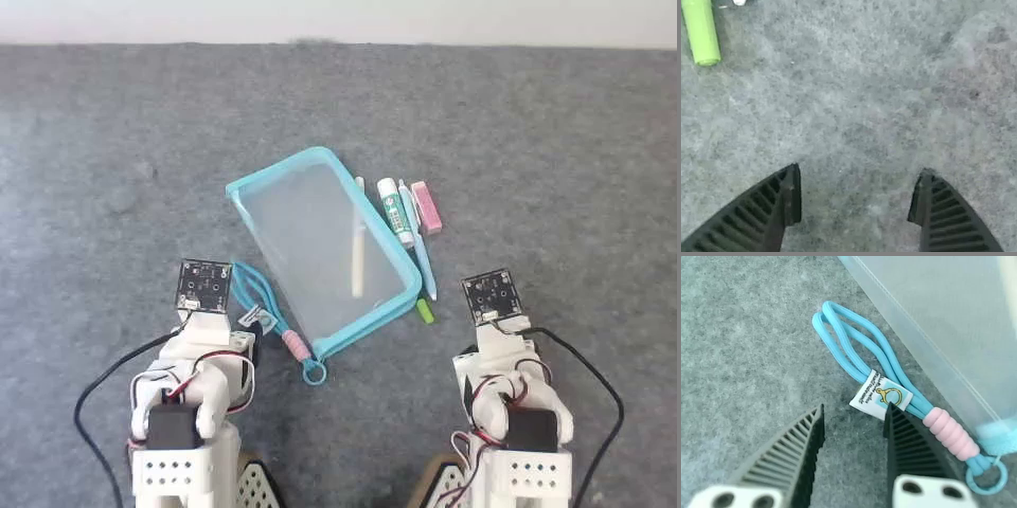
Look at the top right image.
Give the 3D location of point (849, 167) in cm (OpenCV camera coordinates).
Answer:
(0.0, 1.5, 14.0)

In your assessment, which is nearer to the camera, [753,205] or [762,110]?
[753,205]

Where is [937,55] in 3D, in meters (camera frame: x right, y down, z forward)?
(0.035, -0.028, 0.150)

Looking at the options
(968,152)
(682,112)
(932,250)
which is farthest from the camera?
(968,152)

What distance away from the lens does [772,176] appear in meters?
0.116

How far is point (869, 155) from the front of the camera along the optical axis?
0.142m

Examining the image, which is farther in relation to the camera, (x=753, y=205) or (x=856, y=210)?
(x=856, y=210)

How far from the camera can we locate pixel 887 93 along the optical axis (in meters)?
0.145

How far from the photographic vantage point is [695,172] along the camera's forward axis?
129 mm

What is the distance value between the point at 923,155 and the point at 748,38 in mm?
79

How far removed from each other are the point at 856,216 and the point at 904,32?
0.240ft

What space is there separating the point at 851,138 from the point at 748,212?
0.050m

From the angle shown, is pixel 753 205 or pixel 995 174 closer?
pixel 753 205

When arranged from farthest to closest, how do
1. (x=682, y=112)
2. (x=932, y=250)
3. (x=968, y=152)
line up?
(x=968, y=152) > (x=682, y=112) > (x=932, y=250)

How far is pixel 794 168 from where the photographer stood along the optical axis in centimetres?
12.4

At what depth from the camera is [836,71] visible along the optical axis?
142 mm

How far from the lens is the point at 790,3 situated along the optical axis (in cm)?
14.0

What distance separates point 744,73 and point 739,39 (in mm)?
12

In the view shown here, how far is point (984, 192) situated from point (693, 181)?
0.110 meters

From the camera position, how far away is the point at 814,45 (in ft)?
0.461

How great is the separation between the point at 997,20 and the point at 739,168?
0.118 meters

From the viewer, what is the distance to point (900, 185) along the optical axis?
0.144 metres

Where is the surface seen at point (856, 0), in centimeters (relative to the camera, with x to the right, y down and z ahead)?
(0.3, -4.9, 14.6)
